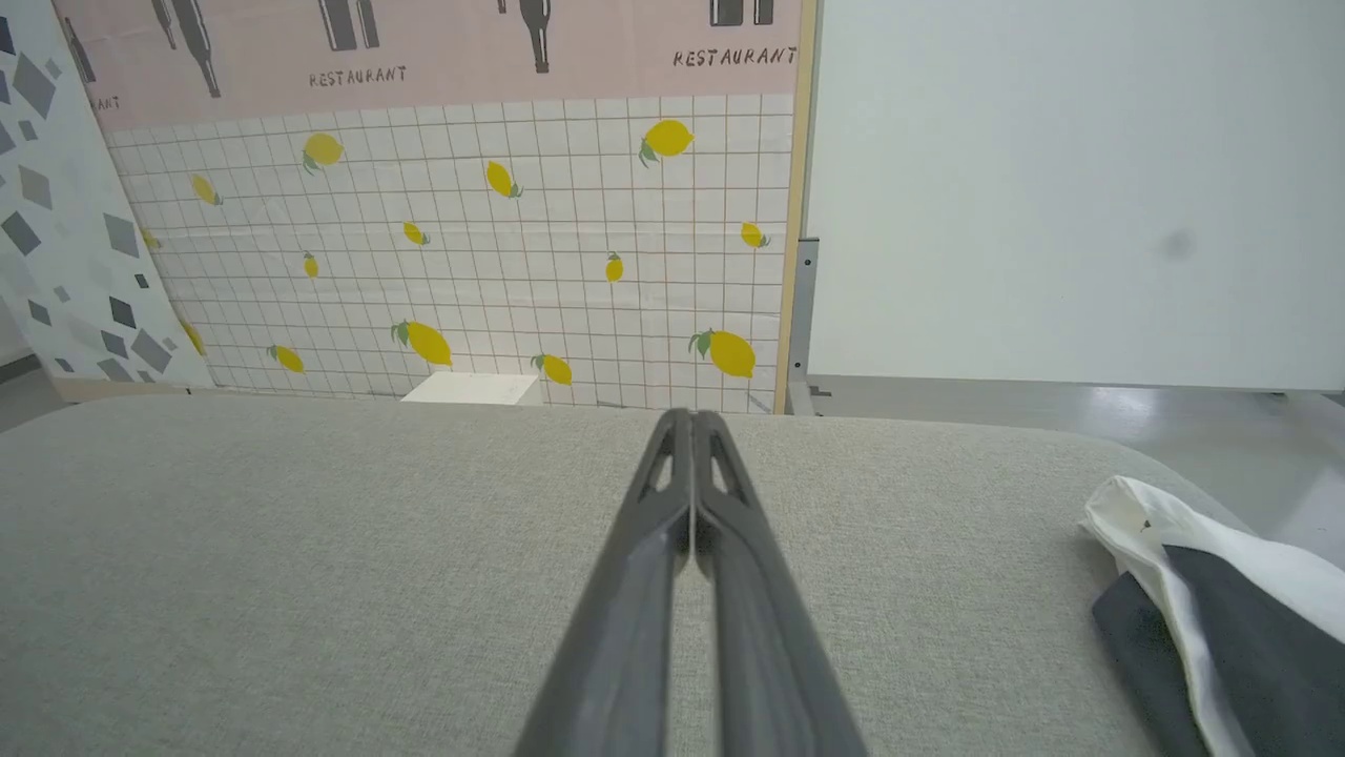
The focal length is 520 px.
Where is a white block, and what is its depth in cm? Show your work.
Pixel: (450, 387)
Opposite edges: (418, 386), (542, 390)
Apparent size = sqrt((542 - 418)^2 + (390 - 386)^2) = 124 px
True size ≈ 24.4 cm
Distance = focal length * true size / apparent size = 520 * 24.4 / 124 = 102.3 cm
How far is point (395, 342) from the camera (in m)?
1.04
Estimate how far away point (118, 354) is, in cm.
117.5
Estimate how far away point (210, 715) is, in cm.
21.4
